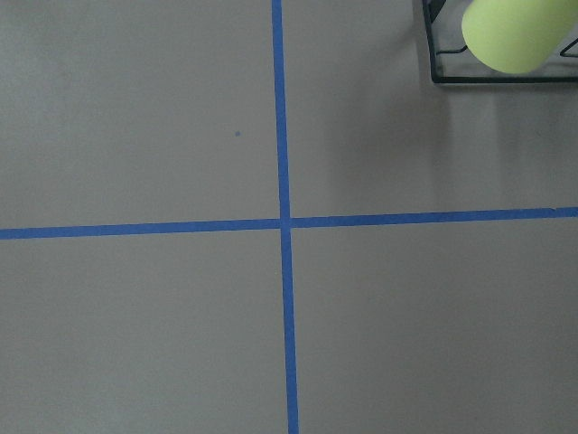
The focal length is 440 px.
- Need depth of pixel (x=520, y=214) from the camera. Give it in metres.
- 0.438 metres
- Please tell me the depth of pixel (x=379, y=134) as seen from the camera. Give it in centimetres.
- 44.0 centimetres
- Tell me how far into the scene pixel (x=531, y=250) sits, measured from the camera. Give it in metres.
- 0.436 metres
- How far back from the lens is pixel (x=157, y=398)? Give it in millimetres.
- 406 millimetres
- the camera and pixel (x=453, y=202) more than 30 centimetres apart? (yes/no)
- Yes
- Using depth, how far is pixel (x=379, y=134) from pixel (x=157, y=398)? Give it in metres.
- 0.329 metres
